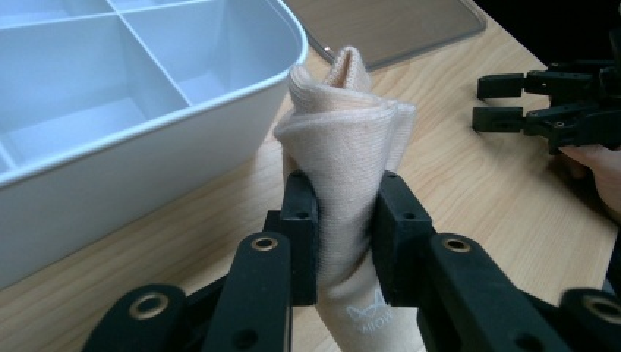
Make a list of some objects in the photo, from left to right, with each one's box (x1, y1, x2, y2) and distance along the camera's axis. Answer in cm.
1. white plastic divided box: [0, 0, 306, 287], 17.8 cm
2. translucent gray plastic lid: [286, 0, 486, 70], 33.1 cm

